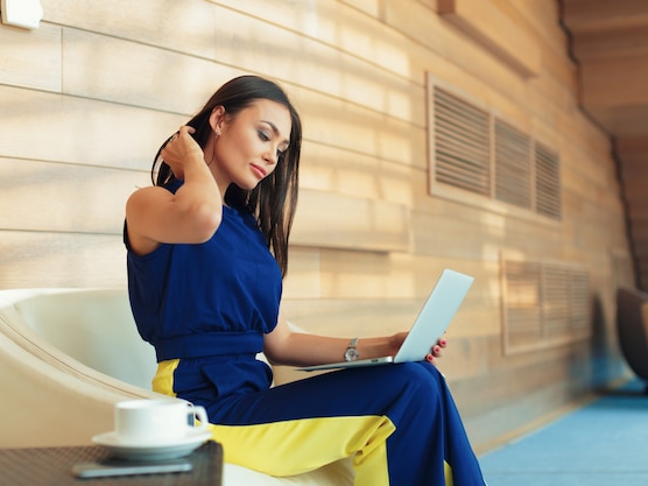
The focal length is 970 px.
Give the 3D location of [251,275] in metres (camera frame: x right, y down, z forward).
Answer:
(-0.14, 0.06, 1.86)

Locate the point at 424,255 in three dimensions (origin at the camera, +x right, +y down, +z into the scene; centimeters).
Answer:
(39, 5, 373)

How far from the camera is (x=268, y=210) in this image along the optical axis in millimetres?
2082

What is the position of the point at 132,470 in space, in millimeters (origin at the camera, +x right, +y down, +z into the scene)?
(-211, 250, 1061)

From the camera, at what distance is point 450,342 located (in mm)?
3834

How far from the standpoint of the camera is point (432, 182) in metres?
3.81

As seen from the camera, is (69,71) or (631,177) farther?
(631,177)

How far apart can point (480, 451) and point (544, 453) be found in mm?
266

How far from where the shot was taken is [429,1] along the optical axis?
386 cm

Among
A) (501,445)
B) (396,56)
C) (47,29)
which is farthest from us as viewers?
(501,445)

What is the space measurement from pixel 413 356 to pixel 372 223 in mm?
1428

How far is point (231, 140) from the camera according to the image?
1.93m

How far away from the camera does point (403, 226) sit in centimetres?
339

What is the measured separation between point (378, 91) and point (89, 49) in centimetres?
143

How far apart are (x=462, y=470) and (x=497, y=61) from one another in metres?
3.37

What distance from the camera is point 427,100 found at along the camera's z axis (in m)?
3.81

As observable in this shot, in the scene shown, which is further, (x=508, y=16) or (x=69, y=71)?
(x=508, y=16)

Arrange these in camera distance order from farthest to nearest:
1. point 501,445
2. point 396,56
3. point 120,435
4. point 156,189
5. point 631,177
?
point 631,177, point 501,445, point 396,56, point 156,189, point 120,435

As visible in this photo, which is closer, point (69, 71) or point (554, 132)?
point (69, 71)

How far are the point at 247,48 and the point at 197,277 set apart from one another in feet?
3.49

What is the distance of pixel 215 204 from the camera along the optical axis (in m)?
1.60

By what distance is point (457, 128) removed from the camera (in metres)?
4.15

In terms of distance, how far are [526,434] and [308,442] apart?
3200 millimetres
